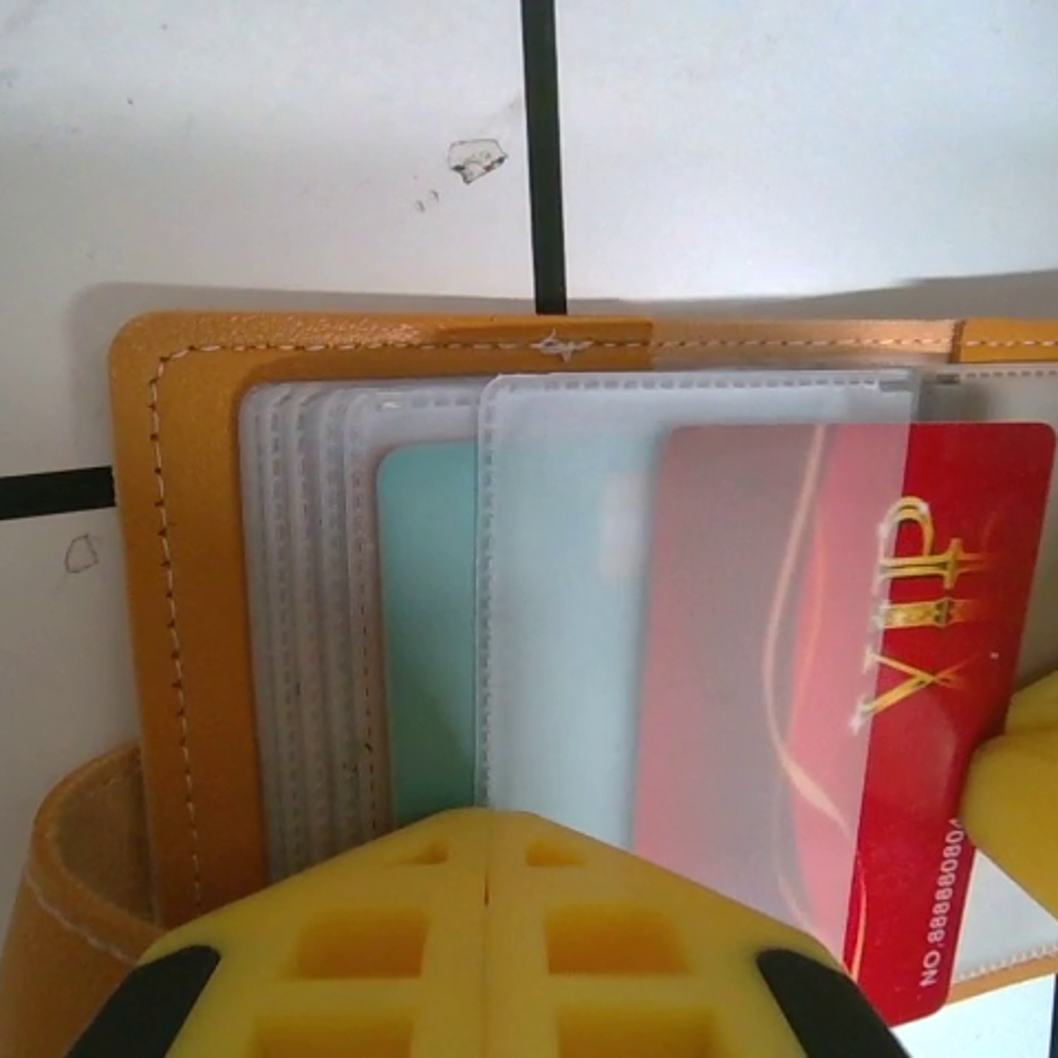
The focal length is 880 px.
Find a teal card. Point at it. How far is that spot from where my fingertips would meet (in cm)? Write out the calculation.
Where the fingertips would meet: pixel (487, 851), depth ≈ 9.4 cm
Teal card: pixel (428, 640), depth ≈ 8.5 cm
Forward = object depth − fingertip depth = 8.5 − 9.4 = -0.9 cm
Right of the fingertips ≈ -0.6 cm
Down from the fingertips ≈ -2.4 cm
Total distance = √(forward² + right² + down²) = √((-0.9)² + (-0.6)² + (-2.4)²) = 2.6 cm
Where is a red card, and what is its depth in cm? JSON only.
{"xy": [964, 574], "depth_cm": 10.5}
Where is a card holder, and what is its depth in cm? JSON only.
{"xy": [181, 640], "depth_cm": 8.2}
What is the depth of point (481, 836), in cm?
8.3
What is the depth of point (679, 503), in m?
0.091
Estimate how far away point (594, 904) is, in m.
0.071
